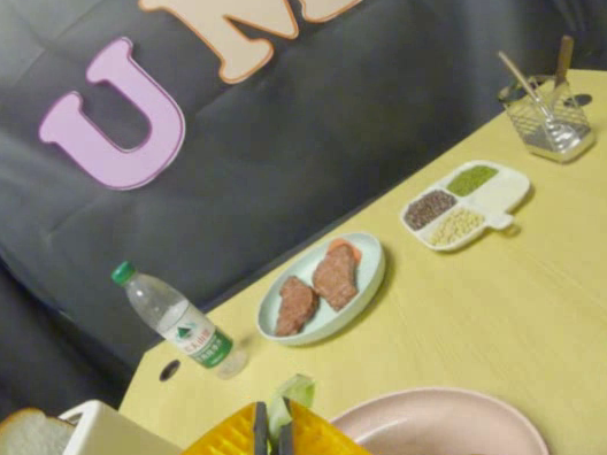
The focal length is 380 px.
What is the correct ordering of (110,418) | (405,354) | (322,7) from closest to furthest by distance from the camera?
(110,418), (405,354), (322,7)

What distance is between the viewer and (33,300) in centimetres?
75.5

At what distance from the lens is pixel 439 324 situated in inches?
13.46

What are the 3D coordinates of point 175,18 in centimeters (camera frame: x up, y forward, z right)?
(49.5, 62.4, -24.7)

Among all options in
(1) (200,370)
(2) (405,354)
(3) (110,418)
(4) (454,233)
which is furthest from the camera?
(1) (200,370)

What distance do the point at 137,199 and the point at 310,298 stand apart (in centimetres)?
49.9

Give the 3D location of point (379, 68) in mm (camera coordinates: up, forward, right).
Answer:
(368, 685, 156)

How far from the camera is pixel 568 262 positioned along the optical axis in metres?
0.29

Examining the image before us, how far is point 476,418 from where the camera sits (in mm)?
208

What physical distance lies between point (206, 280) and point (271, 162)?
34.9cm

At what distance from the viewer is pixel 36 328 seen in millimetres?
703

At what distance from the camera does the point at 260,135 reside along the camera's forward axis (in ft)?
2.40

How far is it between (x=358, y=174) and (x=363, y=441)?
0.61 meters

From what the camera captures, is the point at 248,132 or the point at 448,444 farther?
the point at 248,132

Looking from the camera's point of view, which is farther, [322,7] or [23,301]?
[23,301]

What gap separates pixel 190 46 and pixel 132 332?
80.8 cm

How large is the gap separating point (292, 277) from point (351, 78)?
45.8 centimetres

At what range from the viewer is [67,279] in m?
0.83

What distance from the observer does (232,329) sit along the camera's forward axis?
0.60 metres

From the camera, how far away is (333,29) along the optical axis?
0.65 m

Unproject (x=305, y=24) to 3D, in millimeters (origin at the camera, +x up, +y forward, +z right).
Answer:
(464, 648, 11)

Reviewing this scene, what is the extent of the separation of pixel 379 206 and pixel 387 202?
0.02 m
